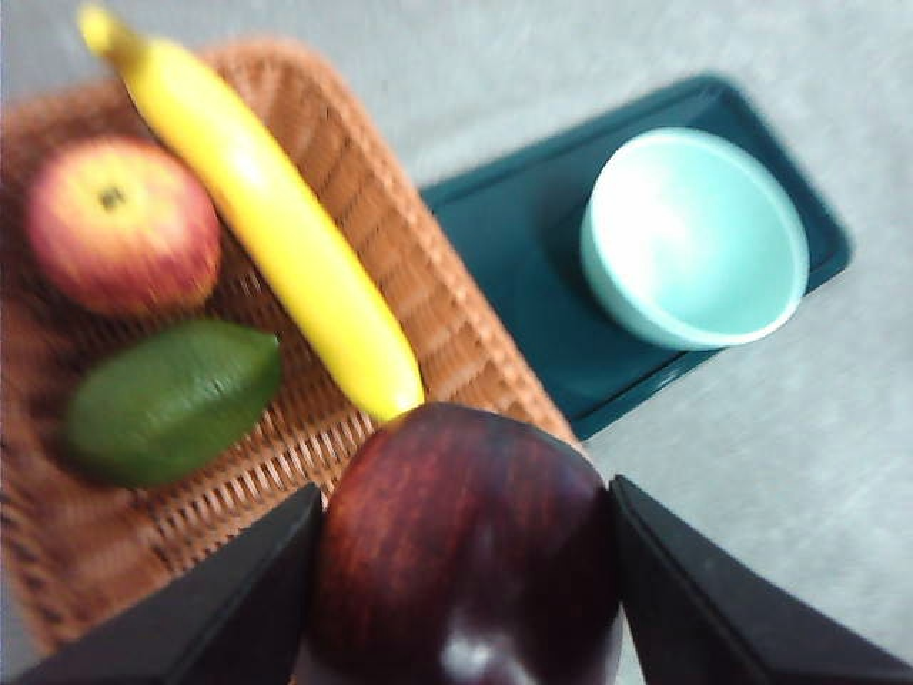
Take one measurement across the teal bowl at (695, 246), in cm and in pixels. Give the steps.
Real size ≈ 12.5 cm
Edges: (581, 239), (805, 239)
Size in the image = 805 - 581 = 224 px
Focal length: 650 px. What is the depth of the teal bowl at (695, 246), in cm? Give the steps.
Depth = focal length · real size / size in the image = 650 · 12.5 / 224 = 36.3 cm
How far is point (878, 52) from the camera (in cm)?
51.1
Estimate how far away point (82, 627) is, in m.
0.213
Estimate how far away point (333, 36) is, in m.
0.388
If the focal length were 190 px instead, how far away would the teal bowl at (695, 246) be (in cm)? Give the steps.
Depth = focal length · real size / size in the image = 190 · 12.5 / 224 = 10.6 cm
